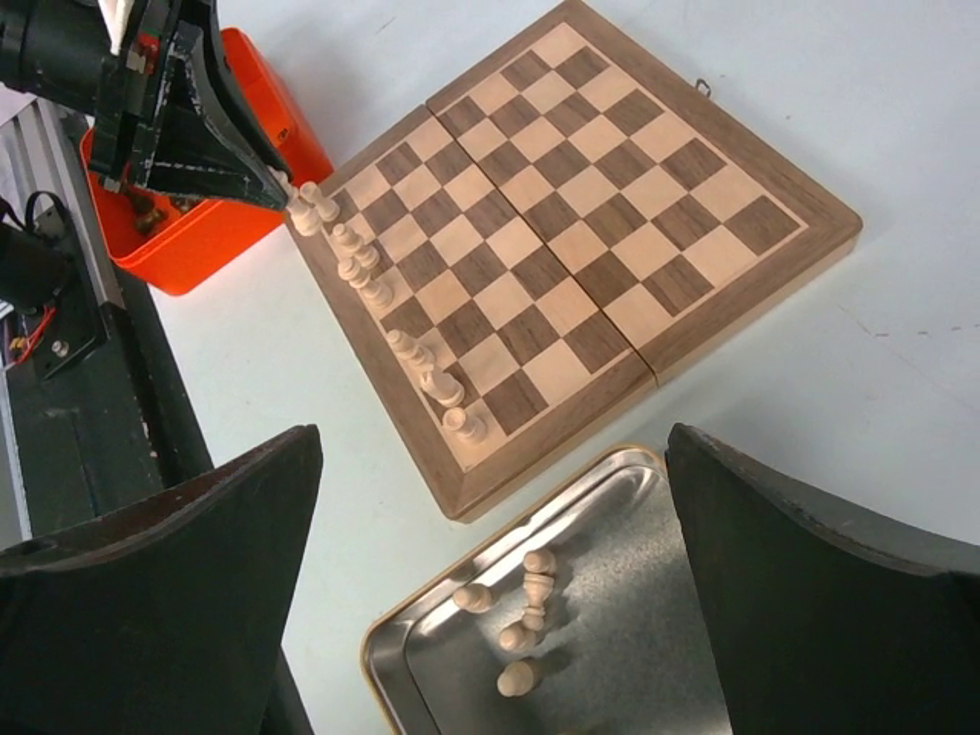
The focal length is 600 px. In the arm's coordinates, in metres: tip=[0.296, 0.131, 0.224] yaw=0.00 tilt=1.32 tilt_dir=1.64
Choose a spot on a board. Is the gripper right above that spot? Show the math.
Board: at (576, 222)
Where the gripper would land: (598, 547)
Error right in the image: about 0.004 m
Error up in the image: about 0.197 m
Image right, in the arm's axes = (cos(yaw), sin(yaw)) = (cos(0.00), sin(0.00)) = (1.000, 0.000)
Image up, in the arm's axes = (-sin(yaw), cos(yaw)) = (0.000, 1.000)
Move = error right * image right + error up * image up = 0.004 * (1.000, 0.000) + 0.197 * (0.000, 1.000) = (0.004, 0.197) m
Target = tip + move = (0.296, 0.131) + (0.004, 0.197) = (0.300, 0.328) m
Length of the move = sqrt(0.004^2 + 0.197^2) = 0.197 m
Lined up (within 0.02 m)? 0.197 >= 0.02, so no
